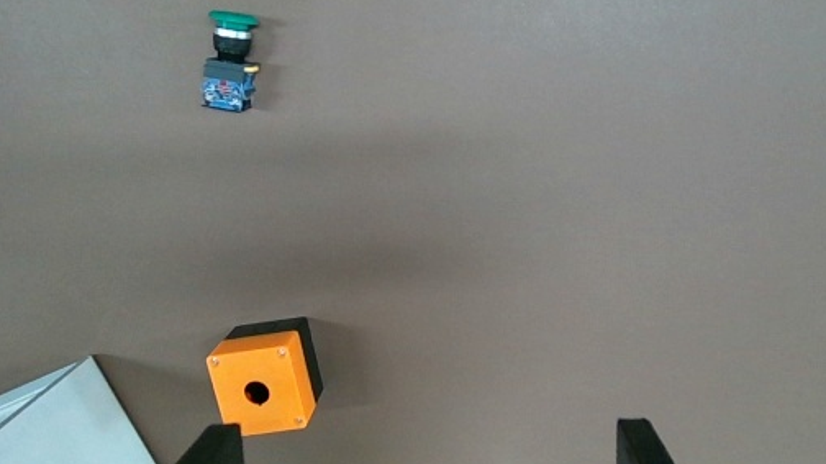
Looking at this image, is the orange box @ column 266, row 379 too wide for a gripper whose fingers open to 0.054 m?

Yes

Toward the orange box @ column 266, row 379, how far does the green cap @ column 236, row 22 need to go in each camera direction: left/right, up/down, forward/back?

0.01 m right, 0.29 m down and 0.03 m forward

